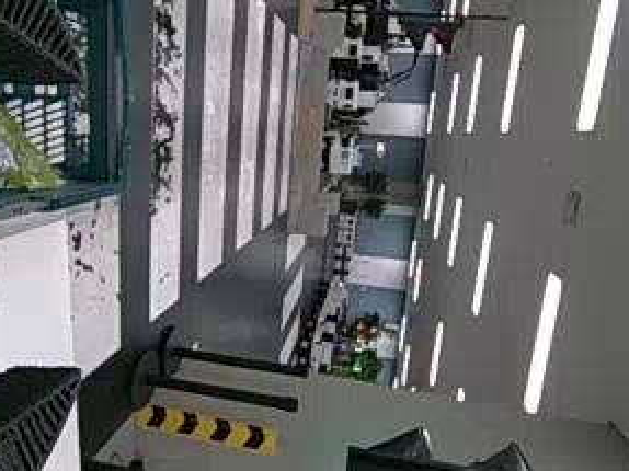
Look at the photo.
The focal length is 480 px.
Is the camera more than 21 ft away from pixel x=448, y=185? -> Yep
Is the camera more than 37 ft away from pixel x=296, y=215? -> Nope
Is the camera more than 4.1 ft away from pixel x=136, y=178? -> Yep
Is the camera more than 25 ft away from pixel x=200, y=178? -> Nope
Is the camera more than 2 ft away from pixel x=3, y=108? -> Nope
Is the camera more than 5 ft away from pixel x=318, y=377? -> Yep
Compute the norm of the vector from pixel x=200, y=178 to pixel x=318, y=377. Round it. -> Just about 5 ft.
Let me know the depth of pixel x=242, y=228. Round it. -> 14 ft or so.
